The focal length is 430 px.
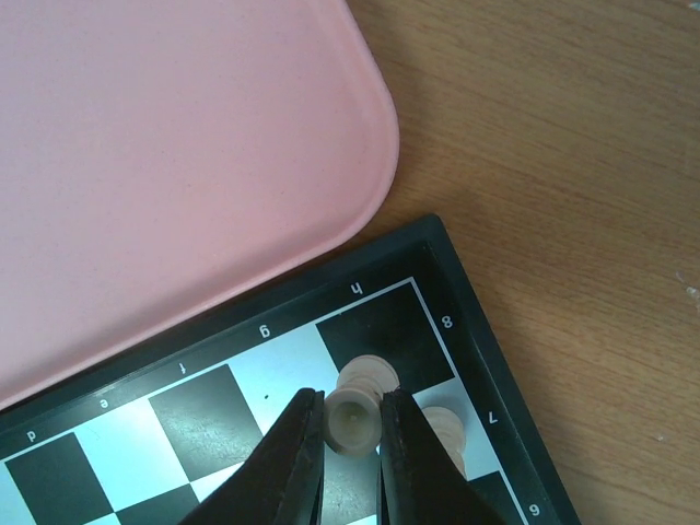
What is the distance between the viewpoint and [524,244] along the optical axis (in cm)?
13.5

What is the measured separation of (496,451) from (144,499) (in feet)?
0.385

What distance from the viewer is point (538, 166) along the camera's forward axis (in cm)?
13.2

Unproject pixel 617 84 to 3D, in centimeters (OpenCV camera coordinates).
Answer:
(8.0, -5.3, 12.7)

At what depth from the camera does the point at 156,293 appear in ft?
0.495

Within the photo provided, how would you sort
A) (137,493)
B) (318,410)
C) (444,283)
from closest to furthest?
1. (318,410)
2. (444,283)
3. (137,493)

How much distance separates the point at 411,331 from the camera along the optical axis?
0.127m

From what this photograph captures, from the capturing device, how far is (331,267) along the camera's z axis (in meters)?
0.128

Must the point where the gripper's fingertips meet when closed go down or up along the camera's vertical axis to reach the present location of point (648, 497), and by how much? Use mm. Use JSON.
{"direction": "down", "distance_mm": 43}

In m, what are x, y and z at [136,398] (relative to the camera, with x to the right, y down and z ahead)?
(-0.071, 0.045, 0.141)

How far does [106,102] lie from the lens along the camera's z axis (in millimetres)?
146

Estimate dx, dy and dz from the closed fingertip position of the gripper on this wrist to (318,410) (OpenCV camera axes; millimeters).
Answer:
(-7, -6, -16)

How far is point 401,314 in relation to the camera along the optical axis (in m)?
0.127

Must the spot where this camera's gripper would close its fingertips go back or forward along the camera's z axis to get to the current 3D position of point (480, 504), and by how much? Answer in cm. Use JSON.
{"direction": "back", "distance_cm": 4.3}

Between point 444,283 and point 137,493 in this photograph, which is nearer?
point 444,283

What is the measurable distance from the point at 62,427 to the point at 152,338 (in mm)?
46

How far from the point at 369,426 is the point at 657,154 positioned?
117 millimetres

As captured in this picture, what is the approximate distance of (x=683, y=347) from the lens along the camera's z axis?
0.433ft

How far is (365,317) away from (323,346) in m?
0.016

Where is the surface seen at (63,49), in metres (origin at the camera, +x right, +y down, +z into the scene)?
(-0.099, -0.073, 0.146)

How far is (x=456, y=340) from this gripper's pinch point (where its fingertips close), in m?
0.044

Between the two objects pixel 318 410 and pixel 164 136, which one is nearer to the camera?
pixel 318 410

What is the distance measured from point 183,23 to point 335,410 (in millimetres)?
132

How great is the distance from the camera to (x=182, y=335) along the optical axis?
13.7 cm

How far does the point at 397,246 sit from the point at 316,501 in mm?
70

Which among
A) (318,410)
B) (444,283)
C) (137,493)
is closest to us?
(318,410)
